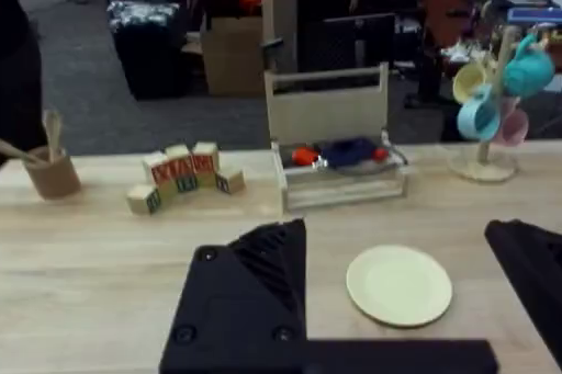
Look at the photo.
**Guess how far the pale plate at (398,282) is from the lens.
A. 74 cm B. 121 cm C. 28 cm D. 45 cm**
D. 45 cm

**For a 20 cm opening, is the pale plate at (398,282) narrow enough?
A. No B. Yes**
B. Yes

